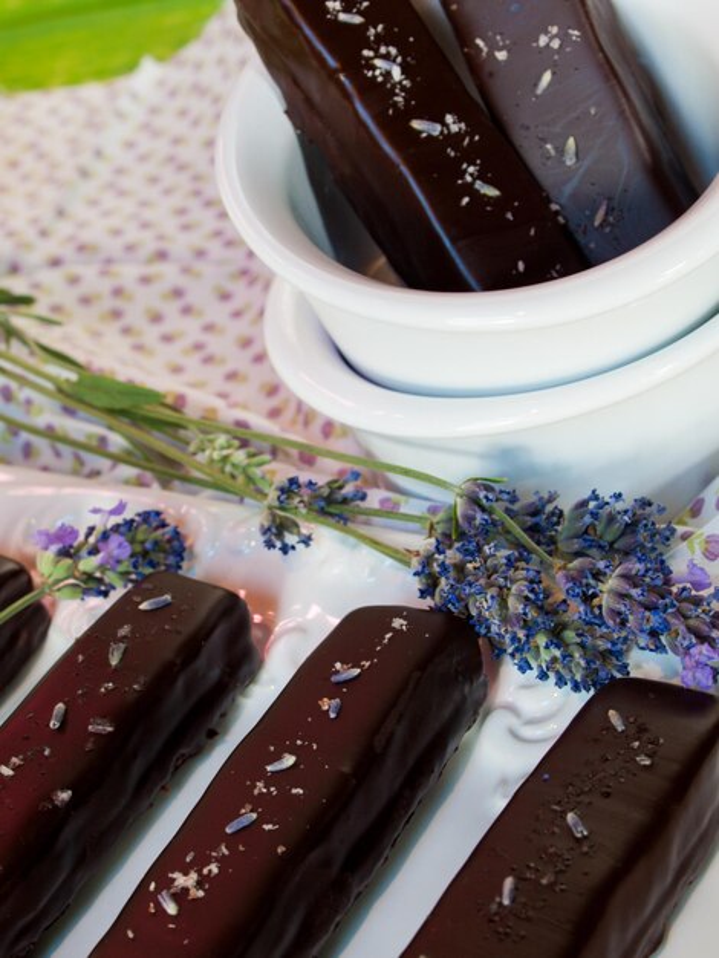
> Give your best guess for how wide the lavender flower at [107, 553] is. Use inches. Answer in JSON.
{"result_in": 0.7}
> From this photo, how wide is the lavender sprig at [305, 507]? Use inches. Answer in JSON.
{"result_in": 0.5}
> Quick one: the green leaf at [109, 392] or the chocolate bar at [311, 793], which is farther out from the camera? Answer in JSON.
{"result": "green leaf"}
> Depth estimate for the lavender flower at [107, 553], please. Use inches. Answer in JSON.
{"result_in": 16.5}
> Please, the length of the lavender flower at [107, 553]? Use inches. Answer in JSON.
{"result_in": 1.2}
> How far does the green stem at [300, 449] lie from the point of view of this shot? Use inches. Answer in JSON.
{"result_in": 16.3}
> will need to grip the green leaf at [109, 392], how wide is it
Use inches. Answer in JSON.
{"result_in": 0.3}
